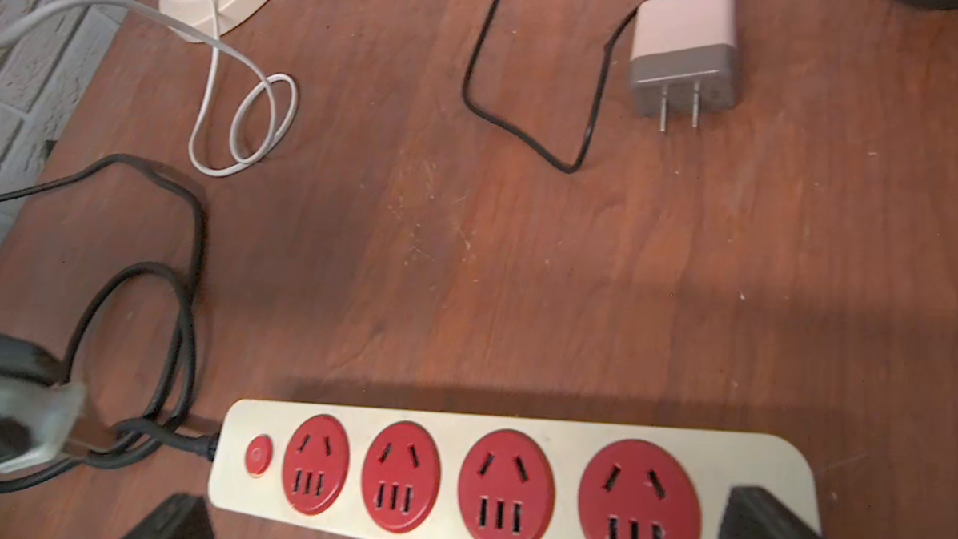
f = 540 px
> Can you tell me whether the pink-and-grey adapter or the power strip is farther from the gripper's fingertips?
The pink-and-grey adapter.
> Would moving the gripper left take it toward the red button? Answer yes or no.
Yes.
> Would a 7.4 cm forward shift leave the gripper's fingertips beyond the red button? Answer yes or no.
No.
